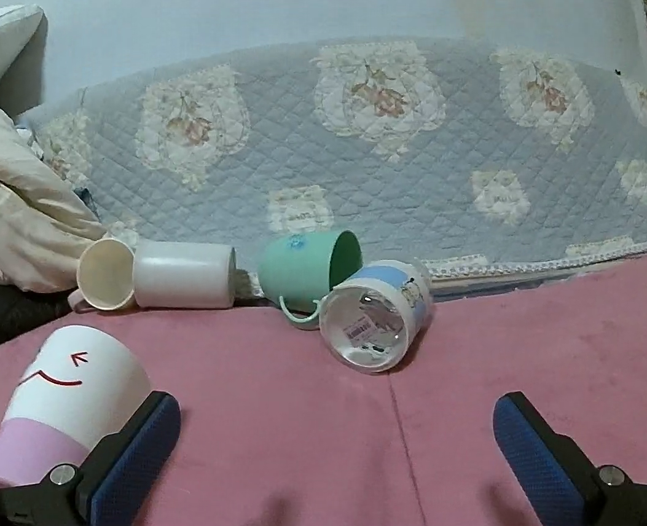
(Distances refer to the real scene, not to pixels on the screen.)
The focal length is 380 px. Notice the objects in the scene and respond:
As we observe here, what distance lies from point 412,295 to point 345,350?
74 mm

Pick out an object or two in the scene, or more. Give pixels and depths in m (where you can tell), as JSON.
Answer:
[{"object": "pink blanket", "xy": [552, 362], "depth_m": 0.246}, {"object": "clear cup", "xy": [374, 315]}]

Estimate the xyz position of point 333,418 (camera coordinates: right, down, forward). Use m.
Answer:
(0.006, 0.106, 0.243)

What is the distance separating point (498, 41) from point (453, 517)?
2.365 feet

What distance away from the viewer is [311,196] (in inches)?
20.40

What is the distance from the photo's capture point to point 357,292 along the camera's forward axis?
1.007 ft

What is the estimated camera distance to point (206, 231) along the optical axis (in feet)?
1.717

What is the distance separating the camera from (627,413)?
0.167m

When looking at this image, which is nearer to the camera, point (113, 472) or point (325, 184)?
point (113, 472)

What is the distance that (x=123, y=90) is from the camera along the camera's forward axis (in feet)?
1.752

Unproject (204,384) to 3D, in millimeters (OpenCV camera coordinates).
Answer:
(-91, 91, 267)

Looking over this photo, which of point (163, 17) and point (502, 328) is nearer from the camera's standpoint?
point (502, 328)

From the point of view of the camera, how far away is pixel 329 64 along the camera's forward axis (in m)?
0.515

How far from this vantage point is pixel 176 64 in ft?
1.756

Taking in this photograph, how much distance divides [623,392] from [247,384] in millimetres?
278

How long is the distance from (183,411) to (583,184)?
61.8 cm

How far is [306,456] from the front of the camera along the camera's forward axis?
0.204 meters

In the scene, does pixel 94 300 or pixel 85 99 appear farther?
pixel 85 99
